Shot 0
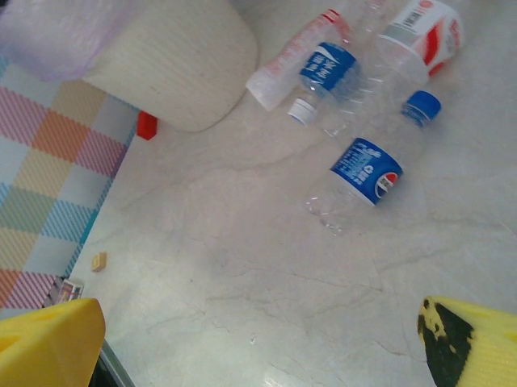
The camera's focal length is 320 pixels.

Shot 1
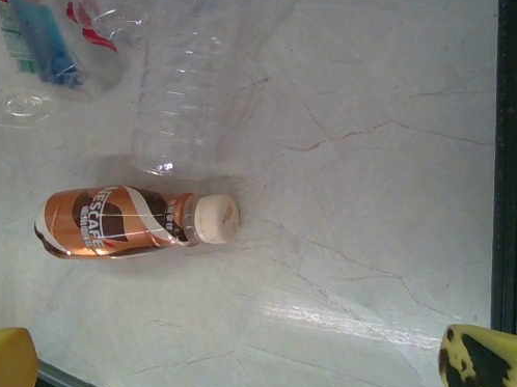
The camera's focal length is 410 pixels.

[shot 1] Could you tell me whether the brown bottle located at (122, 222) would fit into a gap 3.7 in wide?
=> Yes.
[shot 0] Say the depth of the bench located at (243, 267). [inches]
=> I'd say 16.1 in.
